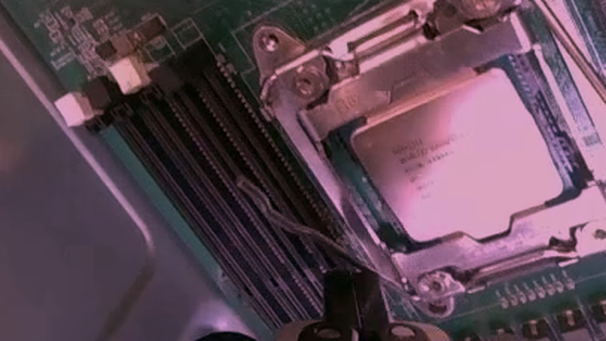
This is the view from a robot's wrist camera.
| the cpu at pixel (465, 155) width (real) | 43 mm |
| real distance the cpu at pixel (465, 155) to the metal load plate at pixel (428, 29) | 33 mm |
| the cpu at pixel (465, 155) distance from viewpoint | 146 mm |
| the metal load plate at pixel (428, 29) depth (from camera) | 138 mm |
